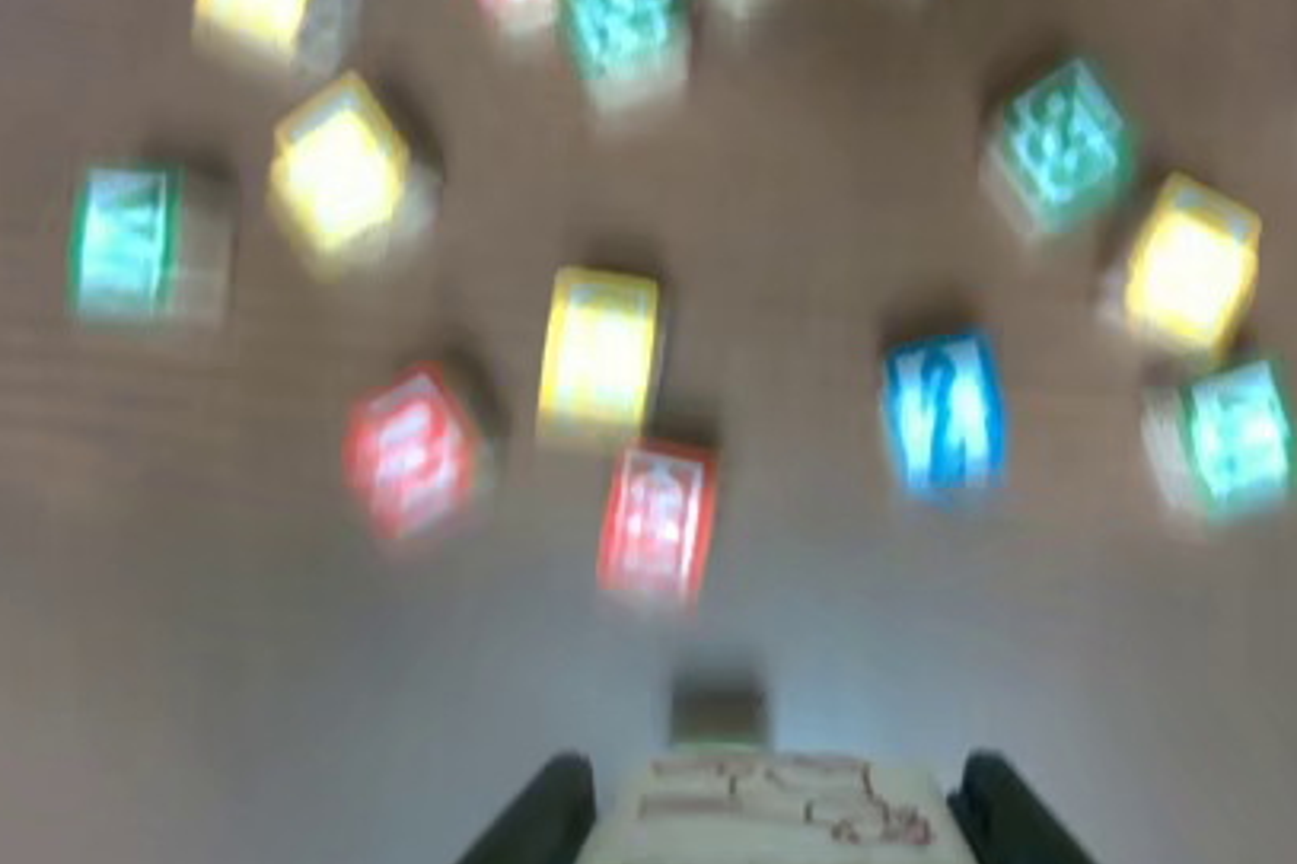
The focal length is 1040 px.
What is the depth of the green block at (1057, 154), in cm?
27.5
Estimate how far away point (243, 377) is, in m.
0.32
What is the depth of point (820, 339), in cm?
31.7
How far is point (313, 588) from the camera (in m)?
0.33
